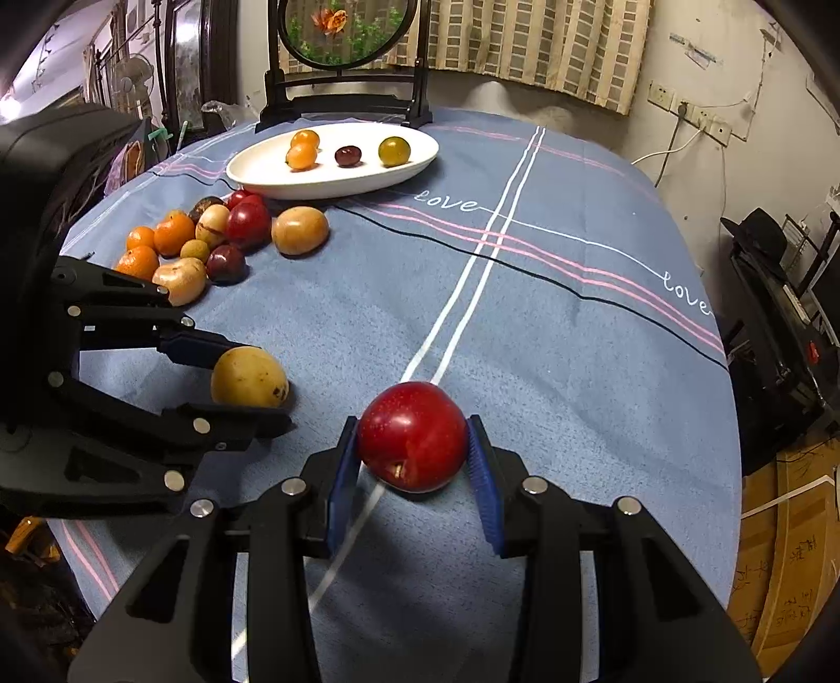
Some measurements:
Prompt: When rendering a z-buffer whose values increase with distance from the camera, which has the larger value, the red fruit seen at (413, 437) or the large tan fruit seen at (300, 230)?
Response: the large tan fruit

Prompt: If the robot collected items in top-down order as shown in the photo, which of the red fruit seen at (413, 437) or the large tan fruit seen at (300, 230) would be collected earlier?
Response: the large tan fruit

